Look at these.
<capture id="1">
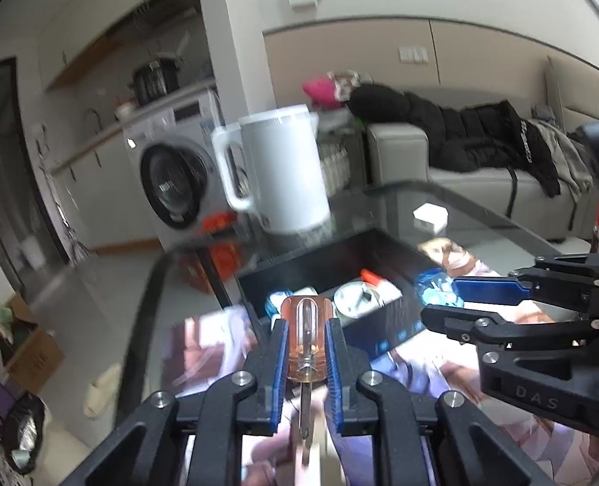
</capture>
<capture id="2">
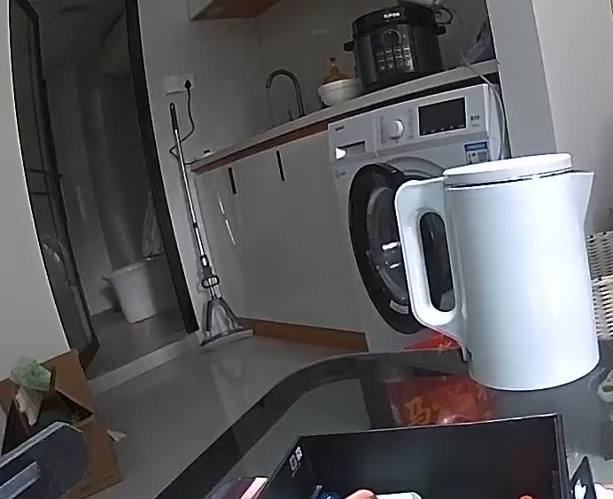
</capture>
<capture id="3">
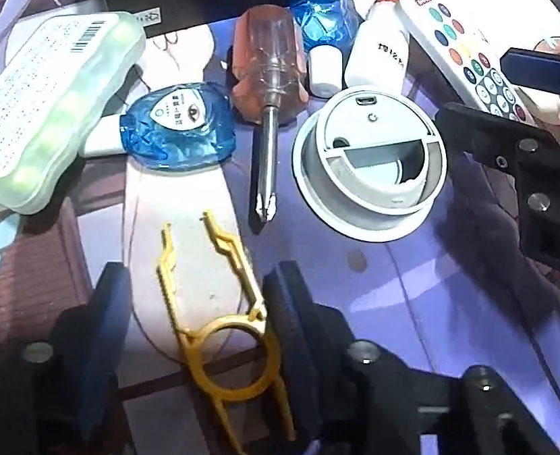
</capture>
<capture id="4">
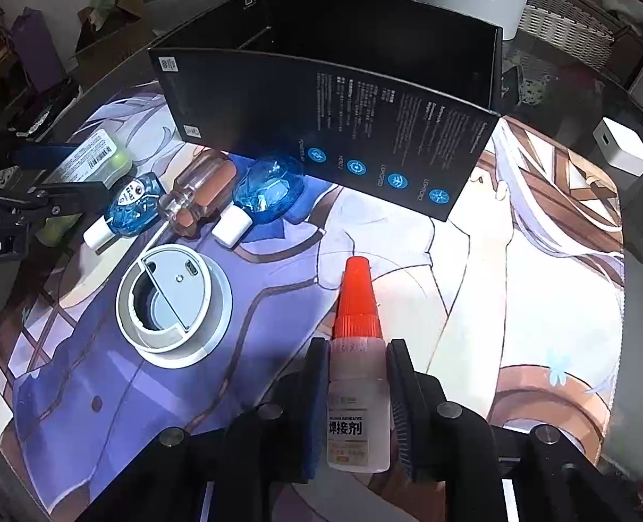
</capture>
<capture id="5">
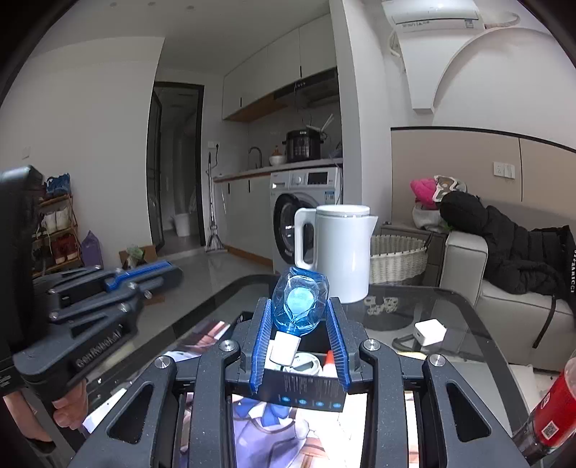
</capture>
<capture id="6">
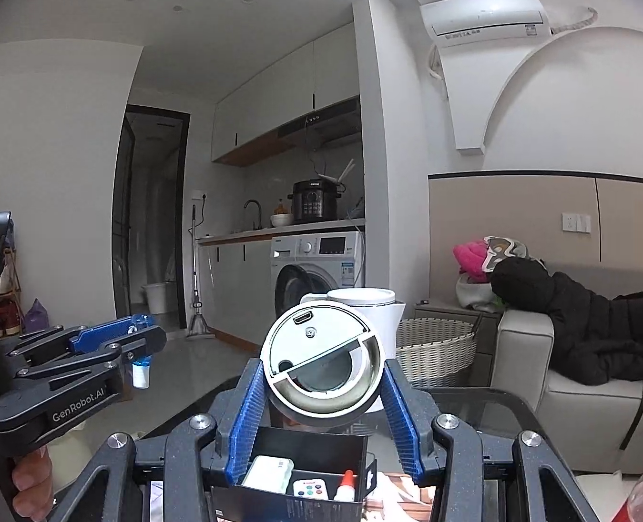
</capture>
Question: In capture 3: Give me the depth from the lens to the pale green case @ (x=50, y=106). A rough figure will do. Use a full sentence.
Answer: The z-distance from the camera to the pale green case @ (x=50, y=106) is 0.11 meters.

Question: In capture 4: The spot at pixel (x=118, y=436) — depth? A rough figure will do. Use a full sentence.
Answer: From where the picture was taken, the spot at pixel (x=118, y=436) is about 0.12 meters away.

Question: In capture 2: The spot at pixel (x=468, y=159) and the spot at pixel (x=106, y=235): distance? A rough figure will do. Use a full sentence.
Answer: A string stretched from the spot at pixel (x=468, y=159) to the spot at pixel (x=106, y=235) would measure 3.23 meters.

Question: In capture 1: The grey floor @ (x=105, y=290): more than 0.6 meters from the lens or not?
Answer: yes

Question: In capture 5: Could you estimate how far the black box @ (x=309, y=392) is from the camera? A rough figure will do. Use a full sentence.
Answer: The estimated depth of the black box @ (x=309, y=392) from the camera is 0.22 meters.

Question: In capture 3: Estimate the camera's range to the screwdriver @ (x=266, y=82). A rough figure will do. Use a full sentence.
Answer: The camera is separated from the screwdriver @ (x=266, y=82) by 0.13 meters.

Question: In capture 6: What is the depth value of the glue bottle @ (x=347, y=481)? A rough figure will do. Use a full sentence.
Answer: The depth of the glue bottle @ (x=347, y=481) is 0.28 meters.

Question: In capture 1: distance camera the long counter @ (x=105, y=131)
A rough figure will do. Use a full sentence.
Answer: The long counter @ (x=105, y=131) lies at roughly 1.26 meters from the camera.

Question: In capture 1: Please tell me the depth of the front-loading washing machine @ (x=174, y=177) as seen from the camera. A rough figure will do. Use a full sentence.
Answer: The front-loading washing machine @ (x=174, y=177) appears at a camera distance of 1.25 meters.

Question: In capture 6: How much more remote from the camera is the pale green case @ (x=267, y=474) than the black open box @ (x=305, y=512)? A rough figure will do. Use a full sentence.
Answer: From the viewpoint, the pale green case @ (x=267, y=474) is farther than the black open box @ (x=305, y=512) by approximately 0.08 meters.

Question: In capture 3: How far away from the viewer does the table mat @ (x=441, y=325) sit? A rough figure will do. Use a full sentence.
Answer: The photo places the table mat @ (x=441, y=325) at a depth of 0.14 meters.

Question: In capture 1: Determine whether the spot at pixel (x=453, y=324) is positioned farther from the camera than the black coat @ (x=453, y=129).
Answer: no

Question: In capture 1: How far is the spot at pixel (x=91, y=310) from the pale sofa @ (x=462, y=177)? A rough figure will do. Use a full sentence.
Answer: The spot at pixel (x=91, y=310) and the pale sofa @ (x=462, y=177) are 1.99 meters apart.

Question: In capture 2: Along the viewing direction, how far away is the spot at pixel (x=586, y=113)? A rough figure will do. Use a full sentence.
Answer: Relative to the camera, the spot at pixel (x=586, y=113) sits at a depth of 1.26 meters.

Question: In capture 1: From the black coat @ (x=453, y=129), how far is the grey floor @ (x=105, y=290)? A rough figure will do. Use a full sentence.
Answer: The black coat @ (x=453, y=129) and the grey floor @ (x=105, y=290) are 2.11 meters apart.

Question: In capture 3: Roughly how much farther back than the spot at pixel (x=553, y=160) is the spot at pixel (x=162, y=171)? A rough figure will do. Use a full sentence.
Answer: Relative to the camera, the spot at pixel (x=162, y=171) is deeper than the spot at pixel (x=553, y=160) by 0.03 meters.

